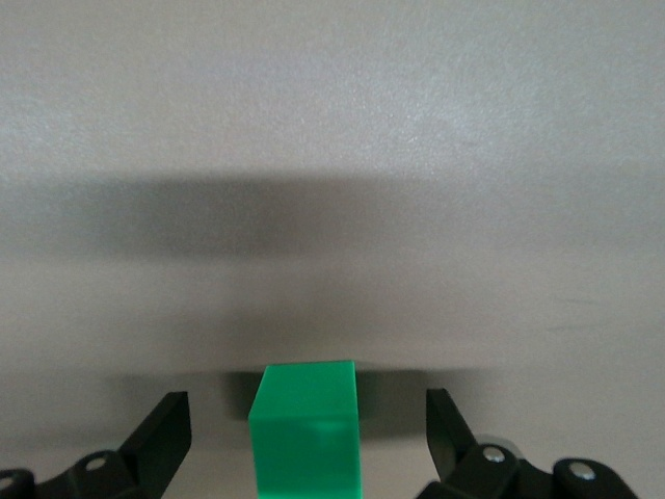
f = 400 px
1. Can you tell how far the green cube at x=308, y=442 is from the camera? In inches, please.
Approximately 5.1 inches.
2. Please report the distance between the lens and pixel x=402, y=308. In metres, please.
It's about 0.152 metres away.
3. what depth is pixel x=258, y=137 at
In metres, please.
It's about 0.139 metres away.
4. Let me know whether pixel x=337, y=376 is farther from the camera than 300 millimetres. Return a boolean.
False
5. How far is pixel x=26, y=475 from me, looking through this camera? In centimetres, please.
Around 9.8 centimetres.
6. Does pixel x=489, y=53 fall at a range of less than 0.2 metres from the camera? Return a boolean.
True
